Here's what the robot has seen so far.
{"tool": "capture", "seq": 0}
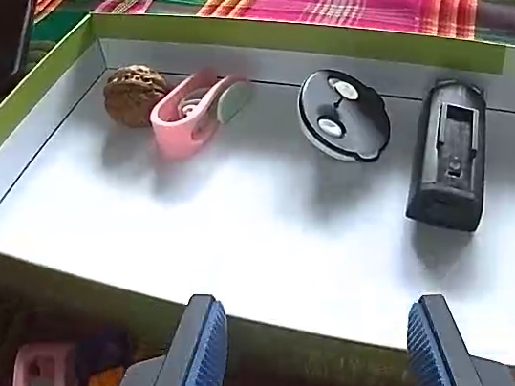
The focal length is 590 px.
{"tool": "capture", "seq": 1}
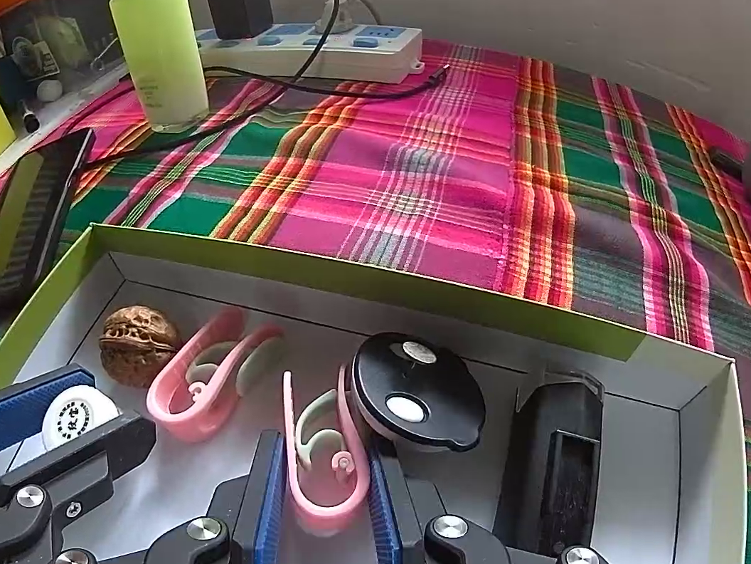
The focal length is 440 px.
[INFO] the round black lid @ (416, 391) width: 0.040 meters.
